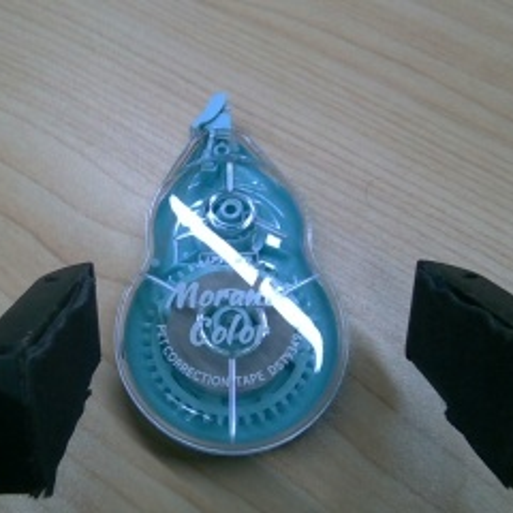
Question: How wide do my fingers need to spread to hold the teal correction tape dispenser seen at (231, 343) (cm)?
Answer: Just about 4.9 cm.

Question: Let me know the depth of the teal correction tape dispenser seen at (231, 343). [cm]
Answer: Maybe 9.9 cm.

